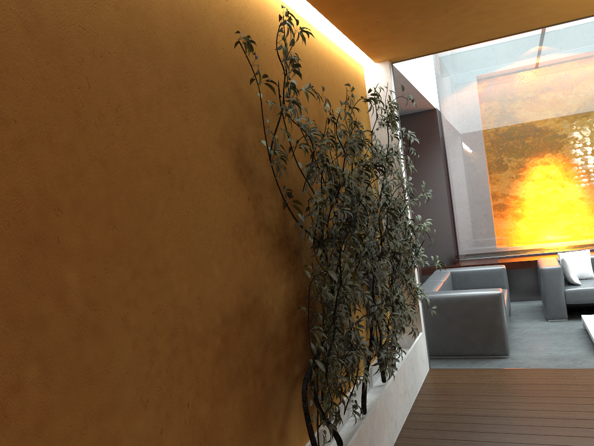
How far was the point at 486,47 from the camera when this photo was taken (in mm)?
7914

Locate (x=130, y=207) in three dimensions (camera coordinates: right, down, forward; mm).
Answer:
(-565, -52, 1750)

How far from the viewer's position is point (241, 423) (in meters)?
2.24

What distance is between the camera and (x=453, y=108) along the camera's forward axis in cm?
816

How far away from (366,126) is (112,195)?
11.4 ft

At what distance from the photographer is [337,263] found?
2.31 meters

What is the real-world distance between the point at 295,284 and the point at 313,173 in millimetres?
634

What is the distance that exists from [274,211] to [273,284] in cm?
40

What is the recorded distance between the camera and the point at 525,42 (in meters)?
7.70

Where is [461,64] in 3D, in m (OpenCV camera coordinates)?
(2.58, -2.49, 8.07)

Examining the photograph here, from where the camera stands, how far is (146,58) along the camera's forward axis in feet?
6.29

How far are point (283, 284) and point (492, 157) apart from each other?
6.20 meters

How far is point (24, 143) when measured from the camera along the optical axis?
4.58 ft

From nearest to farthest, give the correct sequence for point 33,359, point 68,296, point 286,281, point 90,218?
point 33,359
point 68,296
point 90,218
point 286,281

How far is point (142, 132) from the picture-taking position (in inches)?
72.8

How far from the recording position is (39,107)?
145cm

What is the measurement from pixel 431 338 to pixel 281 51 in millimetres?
3464

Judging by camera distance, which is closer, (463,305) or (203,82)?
(203,82)

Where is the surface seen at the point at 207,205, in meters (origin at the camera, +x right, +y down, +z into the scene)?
(-0.38, -0.08, 2.19)

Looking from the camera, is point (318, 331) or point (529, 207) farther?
point (529, 207)

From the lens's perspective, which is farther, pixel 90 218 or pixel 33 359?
pixel 90 218

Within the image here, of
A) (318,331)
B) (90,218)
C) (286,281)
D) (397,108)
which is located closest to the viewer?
(90,218)

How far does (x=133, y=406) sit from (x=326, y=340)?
1.26m
